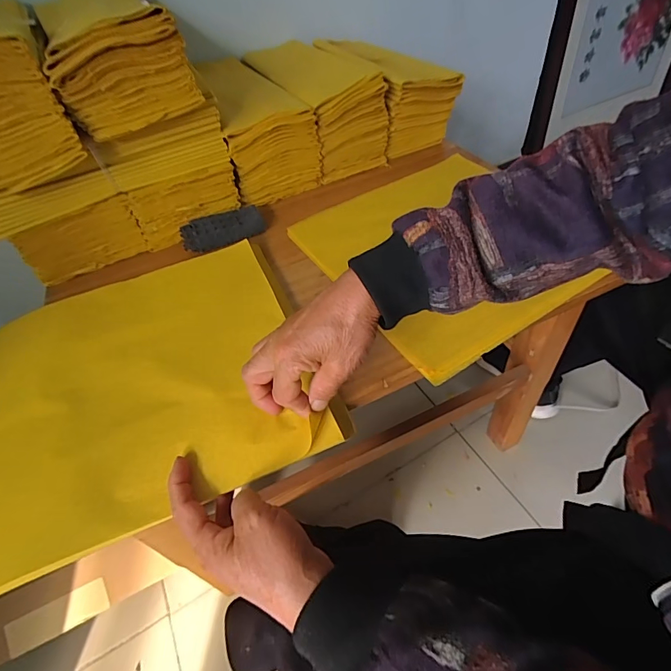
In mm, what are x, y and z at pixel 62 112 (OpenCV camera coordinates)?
(-283, -231, 387)

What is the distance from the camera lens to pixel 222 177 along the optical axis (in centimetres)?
53.2

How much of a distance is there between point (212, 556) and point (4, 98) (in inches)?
17.67

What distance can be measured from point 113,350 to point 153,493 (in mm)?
164

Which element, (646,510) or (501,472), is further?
(501,472)

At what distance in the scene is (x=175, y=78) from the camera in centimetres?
42.1

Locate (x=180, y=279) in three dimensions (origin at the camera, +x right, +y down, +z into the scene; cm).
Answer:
(-18.9, -7.1, 47.9)

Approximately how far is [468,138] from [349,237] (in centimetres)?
90.2

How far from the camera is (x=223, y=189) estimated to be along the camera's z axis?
1.788 feet

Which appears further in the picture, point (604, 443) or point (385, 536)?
point (604, 443)

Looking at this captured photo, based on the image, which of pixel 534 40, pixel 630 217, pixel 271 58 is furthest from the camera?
pixel 534 40

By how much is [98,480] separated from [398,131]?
61.6 cm

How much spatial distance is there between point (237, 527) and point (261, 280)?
26.5 centimetres

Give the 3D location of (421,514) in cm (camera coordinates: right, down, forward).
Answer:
(15.0, 31.0, 75.1)

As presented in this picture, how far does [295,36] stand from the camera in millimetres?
694

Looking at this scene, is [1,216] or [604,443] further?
[604,443]

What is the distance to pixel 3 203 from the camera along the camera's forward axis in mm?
440

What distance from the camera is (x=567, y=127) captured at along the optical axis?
137.4 centimetres

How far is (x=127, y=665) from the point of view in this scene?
66.1 cm

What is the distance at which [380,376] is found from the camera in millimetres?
391

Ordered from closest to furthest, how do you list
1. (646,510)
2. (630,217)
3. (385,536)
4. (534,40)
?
1. (630,217)
2. (646,510)
3. (385,536)
4. (534,40)

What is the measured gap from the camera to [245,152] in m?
0.529

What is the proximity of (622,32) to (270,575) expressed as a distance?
175.9 centimetres
